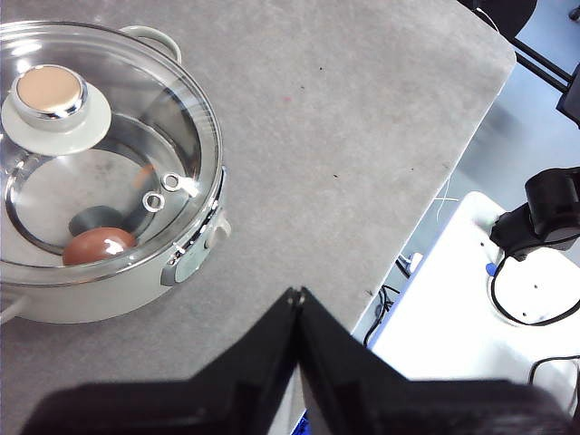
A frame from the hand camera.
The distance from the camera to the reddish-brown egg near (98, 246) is 331mm.
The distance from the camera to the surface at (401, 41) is 698mm.
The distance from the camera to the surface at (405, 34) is 707mm.
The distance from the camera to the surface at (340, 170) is 555mm.
